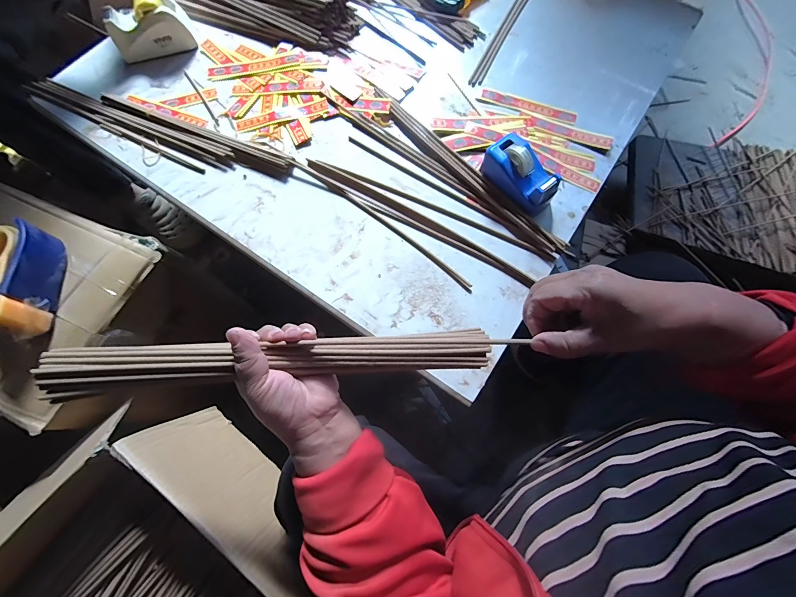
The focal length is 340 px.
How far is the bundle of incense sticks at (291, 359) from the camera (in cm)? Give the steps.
Endpoints: (31, 376), (491, 339)
Real size ≈ 39.2 cm
Size in pixels = √((491 − 31)² + (376 − 339)²) = 461 px
Distance = focal length × real size ÷ size in pixels = 340 × 39.2 ÷ 461 = 28.9 cm
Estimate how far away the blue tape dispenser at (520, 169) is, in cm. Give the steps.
Endpoints: (486, 148), (549, 203)
Real size ≈ 11.0 cm
Size in pixels = √((549 − 486)² + (203 − 148)²) = 84 px
Distance = focal length × real size ÷ size in pixels = 340 × 11.0 ÷ 84 = 44.5 cm
